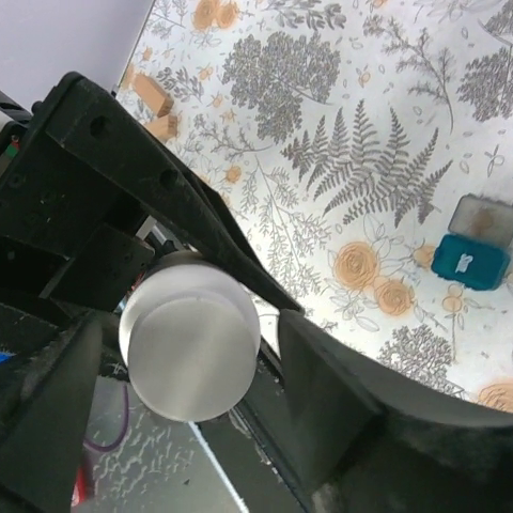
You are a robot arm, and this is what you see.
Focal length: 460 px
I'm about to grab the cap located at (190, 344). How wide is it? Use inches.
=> Around 1.8 inches.
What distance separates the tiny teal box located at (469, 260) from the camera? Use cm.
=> Around 29.9 centimeters.
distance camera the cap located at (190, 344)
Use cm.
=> Around 13.7 centimeters.
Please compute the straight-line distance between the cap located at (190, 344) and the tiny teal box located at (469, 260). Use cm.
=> Around 24.4 centimeters.
